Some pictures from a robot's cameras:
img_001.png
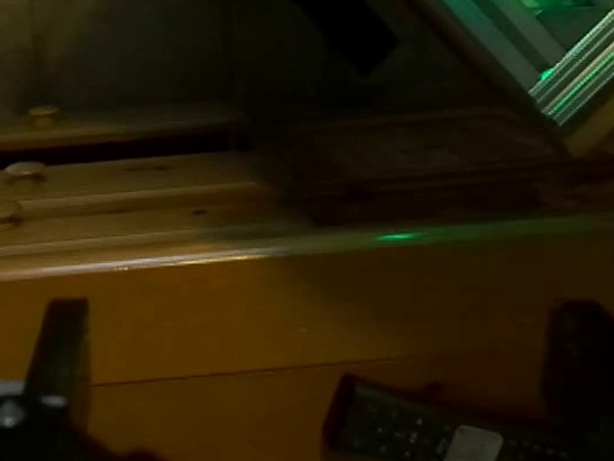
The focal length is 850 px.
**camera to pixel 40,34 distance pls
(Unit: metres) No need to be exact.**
1.31 meters.

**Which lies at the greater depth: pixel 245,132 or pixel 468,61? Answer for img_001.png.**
Pixel 245,132.

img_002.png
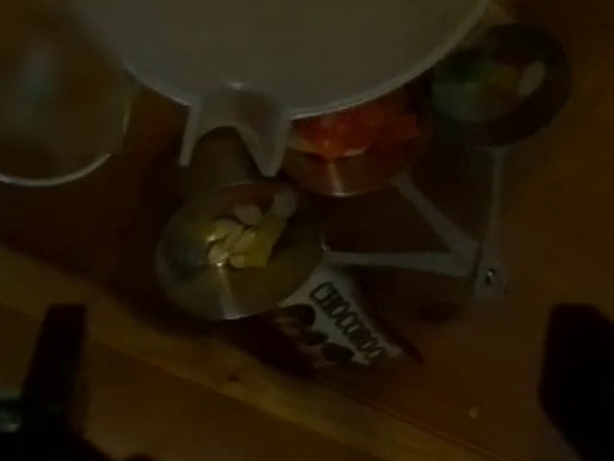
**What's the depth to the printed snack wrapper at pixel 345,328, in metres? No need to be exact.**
0.48 meters.

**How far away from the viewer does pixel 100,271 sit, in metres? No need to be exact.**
0.47 meters.

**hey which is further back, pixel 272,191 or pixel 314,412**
Pixel 314,412.

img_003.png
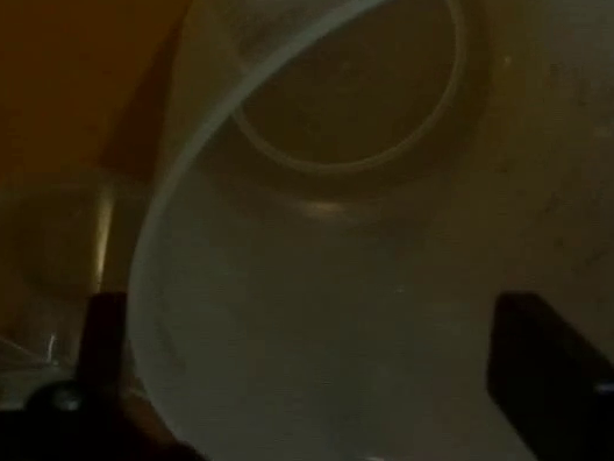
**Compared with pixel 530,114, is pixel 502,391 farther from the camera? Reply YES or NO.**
NO.

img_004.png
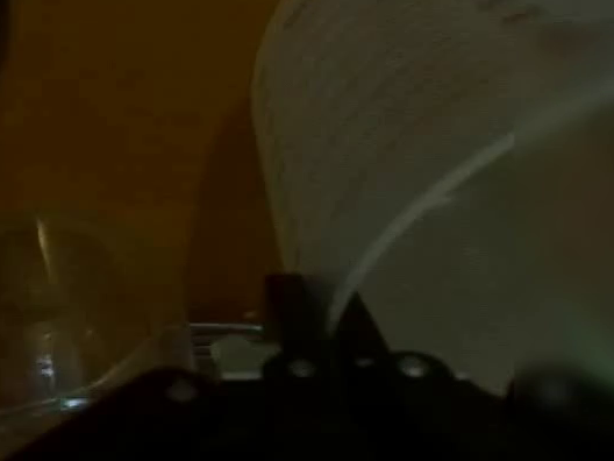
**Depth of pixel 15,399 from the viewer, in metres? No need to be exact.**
0.33 meters.

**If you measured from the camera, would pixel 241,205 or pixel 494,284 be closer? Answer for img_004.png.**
Pixel 494,284.

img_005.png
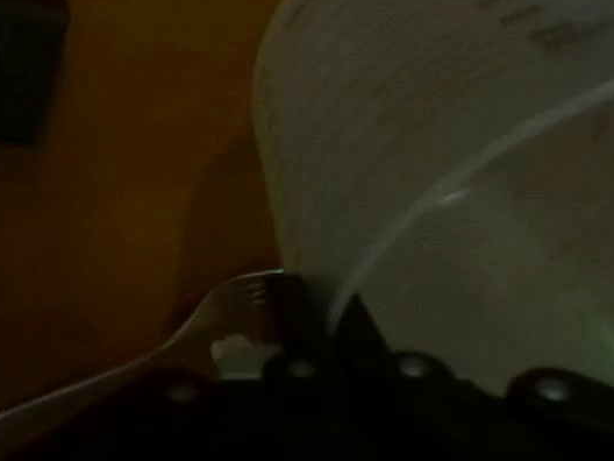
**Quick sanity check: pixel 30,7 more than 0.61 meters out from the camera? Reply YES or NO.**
NO.

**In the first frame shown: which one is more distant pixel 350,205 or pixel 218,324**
Pixel 350,205.

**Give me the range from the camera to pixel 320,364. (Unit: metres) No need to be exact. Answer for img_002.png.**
0.52 meters.

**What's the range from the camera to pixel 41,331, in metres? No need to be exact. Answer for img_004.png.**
0.32 meters.

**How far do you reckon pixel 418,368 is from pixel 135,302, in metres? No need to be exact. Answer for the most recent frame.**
0.26 meters.

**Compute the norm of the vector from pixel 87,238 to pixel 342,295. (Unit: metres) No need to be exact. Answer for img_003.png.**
0.09 meters.

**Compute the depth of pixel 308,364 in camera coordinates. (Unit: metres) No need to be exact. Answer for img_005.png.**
0.13 meters.

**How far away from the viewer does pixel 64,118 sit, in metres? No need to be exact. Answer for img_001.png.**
1.14 meters.

